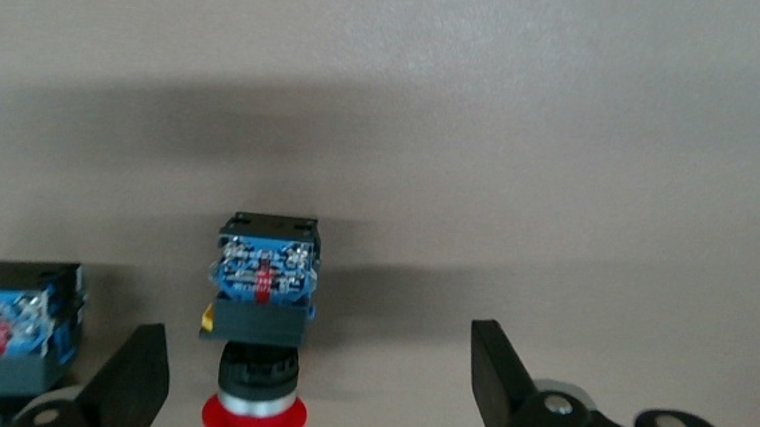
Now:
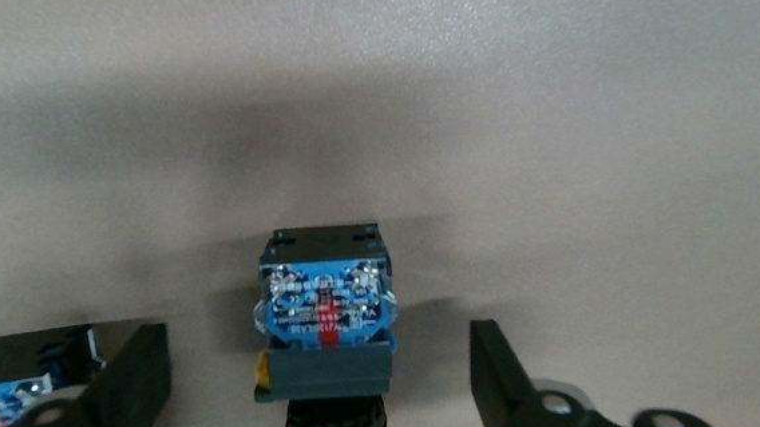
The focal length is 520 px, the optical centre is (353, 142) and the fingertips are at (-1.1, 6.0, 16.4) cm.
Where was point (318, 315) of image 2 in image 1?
[257, 278]
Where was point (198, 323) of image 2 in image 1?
[165, 270]
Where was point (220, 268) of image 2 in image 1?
[189, 231]
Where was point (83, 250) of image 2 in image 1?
[84, 204]
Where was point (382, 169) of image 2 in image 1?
[328, 179]
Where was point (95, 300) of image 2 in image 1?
[87, 243]
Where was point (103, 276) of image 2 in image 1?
[96, 226]
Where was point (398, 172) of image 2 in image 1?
[342, 183]
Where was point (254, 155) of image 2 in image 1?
[230, 152]
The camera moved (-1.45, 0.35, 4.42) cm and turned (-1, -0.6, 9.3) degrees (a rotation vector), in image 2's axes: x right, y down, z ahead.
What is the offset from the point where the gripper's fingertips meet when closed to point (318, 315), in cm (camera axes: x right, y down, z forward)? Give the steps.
Match in image 1: (257, 278)
Lens distortion: small
Without the rotation = (257, 278) rotated by (1, 0.6, -9.3) degrees = (285, 281)
Shift in y = 281 - 315 = -34 px
Pixels from centre = 281 - 142 = 139 px
Depth = (focal length * move down - pixels from centre * move ahead) / shift = (520 * 0.35 - 139 * 4.42) / (-34) = (182 - 614.38) / (-34) = -432.38 / (-34) = 12.7 cm
Right of the camera = (x - centre x) * depth / focal length = (318 - 353) * 12.7 / 520 = -0.9 cm
Down from the camera = (y - centre y) * depth / focal length = (315 - 142) * 12.7 / 520 = 4.2 cm
Offset = (right, down, depth) - fingertips = (-0.9, 4.2, 12.7) - (-1.1, 6.0, 16.4) = (0.2, -1.8, -3.7) cm
Between the fingers? no
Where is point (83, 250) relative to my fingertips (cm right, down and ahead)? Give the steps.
Match in image 1: (84, 204)
Lens distortion: small
Without the rotation = (84, 204) rotated by (1, 0.6, -9.3) degrees = (104, 236)
Shift in x = 104 - 83 = 21 px
Pixels from centre = 104 - 353 = -249 px
Depth = (focal length * move right - pixels from centre * move ahead) / shift = (520 * (-1.45) - (-249) * 4.42) / 21 = (-754 - (-1100.58)) / 21 = 346.58 / 21 = 16.5 cm
Right of the camera ~ -8.7 cm
Down from the camera ~ 3.5 cm
Offset = (right, down, depth) - fingertips = (-8.7, 3.5, 16.5) - (-1.1, 6.0, 16.4) = (-7.6, -2.5, 0.1) cm
Between the fingers? no
